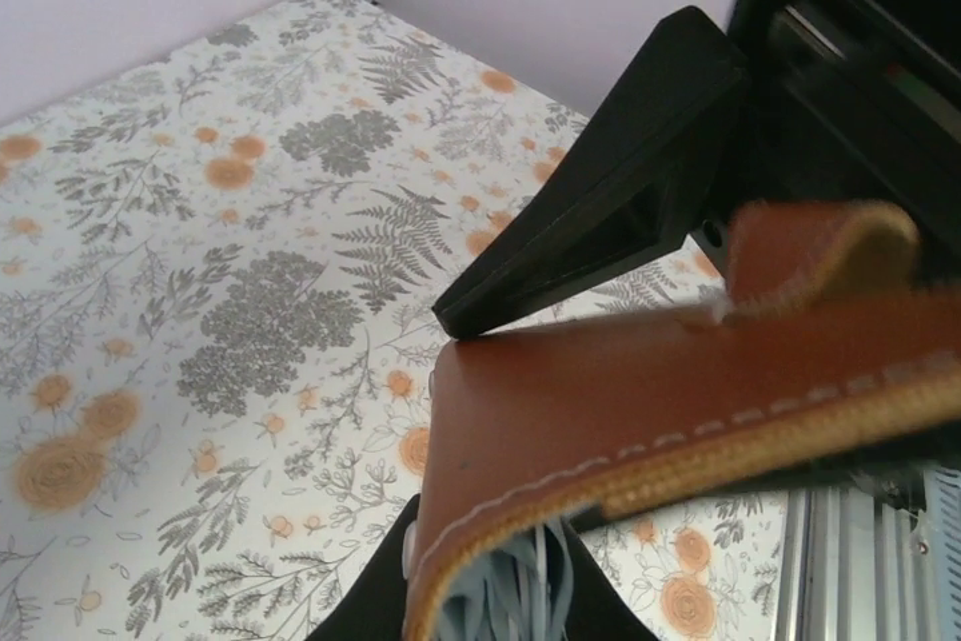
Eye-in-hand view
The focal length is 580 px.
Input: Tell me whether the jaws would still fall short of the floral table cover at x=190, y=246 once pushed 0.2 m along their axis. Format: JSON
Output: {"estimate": true}
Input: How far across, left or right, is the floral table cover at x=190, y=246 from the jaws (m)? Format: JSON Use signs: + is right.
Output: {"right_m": -0.228}
